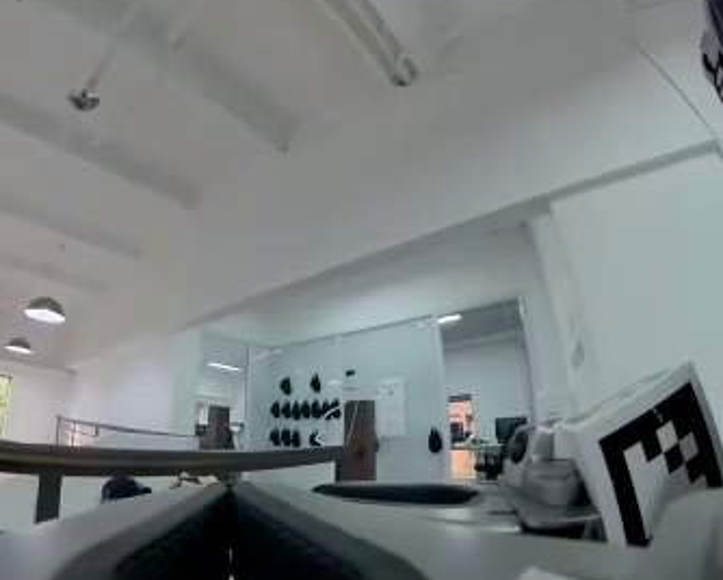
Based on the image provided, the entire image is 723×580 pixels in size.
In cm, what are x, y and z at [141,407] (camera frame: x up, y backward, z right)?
(-154.8, -338.0, -275.5)

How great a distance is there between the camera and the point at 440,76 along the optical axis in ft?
7.92

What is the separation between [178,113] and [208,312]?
1.95 m

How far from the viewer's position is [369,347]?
431.4 centimetres

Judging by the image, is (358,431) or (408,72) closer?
(358,431)

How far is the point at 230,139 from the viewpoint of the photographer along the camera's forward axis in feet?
9.58

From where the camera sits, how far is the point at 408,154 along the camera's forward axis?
2366 mm

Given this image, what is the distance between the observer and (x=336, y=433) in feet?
13.25

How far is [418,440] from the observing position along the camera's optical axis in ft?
11.83

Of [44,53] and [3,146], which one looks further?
[3,146]

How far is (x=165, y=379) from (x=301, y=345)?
2.06 meters

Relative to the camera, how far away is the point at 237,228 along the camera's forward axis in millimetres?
3089

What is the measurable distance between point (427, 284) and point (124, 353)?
444.2 cm

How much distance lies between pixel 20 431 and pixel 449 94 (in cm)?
760.6

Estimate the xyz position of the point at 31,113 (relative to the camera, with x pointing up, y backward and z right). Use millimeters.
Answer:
(1866, -1868, -2872)

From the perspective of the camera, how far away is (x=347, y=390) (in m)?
4.20

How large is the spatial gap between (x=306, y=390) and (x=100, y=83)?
4324 mm

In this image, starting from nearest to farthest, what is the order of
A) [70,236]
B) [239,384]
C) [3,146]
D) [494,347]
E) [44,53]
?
1. [44,53]
2. [3,146]
3. [70,236]
4. [239,384]
5. [494,347]

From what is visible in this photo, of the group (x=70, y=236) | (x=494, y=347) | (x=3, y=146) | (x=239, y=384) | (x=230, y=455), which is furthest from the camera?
(x=494, y=347)

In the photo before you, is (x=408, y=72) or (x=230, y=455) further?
(x=408, y=72)

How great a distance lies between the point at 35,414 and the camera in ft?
11.81

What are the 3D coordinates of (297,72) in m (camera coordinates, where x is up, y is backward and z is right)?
(1.787, -2.456, -0.396)

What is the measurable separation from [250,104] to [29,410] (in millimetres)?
6245
